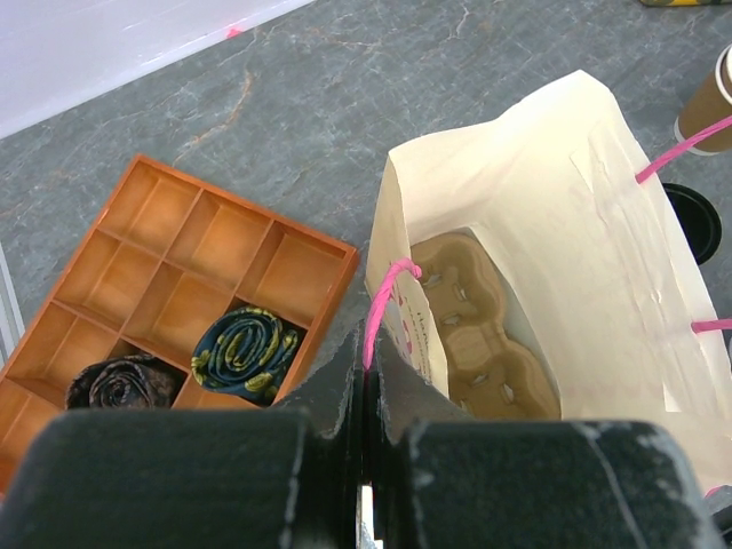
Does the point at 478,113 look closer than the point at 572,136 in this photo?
No

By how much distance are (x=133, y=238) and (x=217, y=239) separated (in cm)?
9.8

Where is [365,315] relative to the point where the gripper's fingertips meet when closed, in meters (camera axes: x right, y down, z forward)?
(-0.006, 0.022, 0.320)

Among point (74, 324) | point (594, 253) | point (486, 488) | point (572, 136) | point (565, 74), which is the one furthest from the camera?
point (565, 74)

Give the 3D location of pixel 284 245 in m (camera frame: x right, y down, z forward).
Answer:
(-0.096, -0.033, 0.486)

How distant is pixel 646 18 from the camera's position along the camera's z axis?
21.07 inches

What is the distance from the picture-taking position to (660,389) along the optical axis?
0.777ft

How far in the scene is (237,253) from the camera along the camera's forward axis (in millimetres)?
487

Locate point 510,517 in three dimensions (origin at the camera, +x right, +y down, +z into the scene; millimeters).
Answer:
(9, 16, 29)

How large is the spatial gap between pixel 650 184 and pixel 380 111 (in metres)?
0.35

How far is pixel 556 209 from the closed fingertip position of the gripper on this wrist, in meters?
0.21

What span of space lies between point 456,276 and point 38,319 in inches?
16.22

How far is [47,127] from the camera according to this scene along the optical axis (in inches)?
21.52

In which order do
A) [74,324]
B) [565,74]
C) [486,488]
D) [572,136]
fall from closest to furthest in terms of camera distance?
[486,488] < [572,136] < [74,324] < [565,74]

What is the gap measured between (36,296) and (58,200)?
0.12 meters

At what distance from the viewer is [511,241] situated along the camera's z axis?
1.222ft

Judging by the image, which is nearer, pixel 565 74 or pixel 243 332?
pixel 243 332

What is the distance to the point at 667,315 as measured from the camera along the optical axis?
0.23 metres

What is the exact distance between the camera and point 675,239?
222 millimetres

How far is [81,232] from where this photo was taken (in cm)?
51.0

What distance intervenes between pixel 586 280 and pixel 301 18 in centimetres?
48.1

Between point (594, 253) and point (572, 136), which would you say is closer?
point (572, 136)

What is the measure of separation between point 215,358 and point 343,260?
0.15 m

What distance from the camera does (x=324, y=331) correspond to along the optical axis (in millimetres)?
454

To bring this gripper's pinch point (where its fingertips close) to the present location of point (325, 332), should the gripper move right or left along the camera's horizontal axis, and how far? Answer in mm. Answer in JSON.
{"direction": "left", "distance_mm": 47}

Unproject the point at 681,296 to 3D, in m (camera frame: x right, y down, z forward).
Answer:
(0.150, 0.010, 0.216)

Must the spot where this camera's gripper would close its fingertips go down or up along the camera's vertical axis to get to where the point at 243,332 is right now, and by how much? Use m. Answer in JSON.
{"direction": "down", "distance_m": 0.034}
